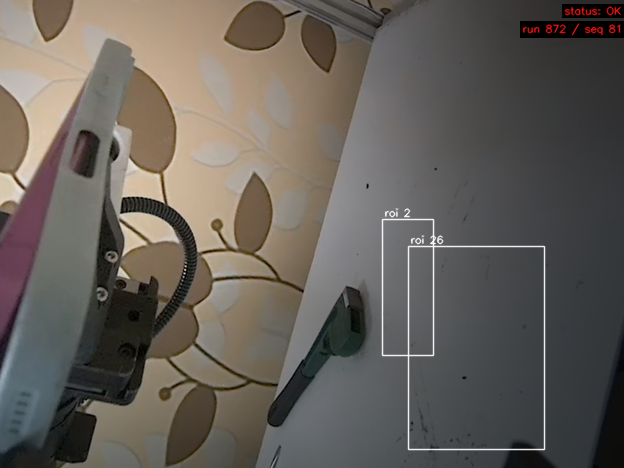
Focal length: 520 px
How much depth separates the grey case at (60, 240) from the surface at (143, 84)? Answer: 624 mm.
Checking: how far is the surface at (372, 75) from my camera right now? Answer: 726 mm.
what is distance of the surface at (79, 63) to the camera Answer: 685 mm.
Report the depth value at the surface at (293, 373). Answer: 639 mm.
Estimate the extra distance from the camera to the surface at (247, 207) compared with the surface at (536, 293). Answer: 424 mm.
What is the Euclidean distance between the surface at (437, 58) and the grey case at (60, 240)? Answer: 540 mm.
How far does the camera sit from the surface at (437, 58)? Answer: 568 mm.
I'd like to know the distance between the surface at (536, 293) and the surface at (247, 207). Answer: 494 mm.
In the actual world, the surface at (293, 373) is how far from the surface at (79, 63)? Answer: 484 mm.
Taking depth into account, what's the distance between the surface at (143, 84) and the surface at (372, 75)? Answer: 328 mm.
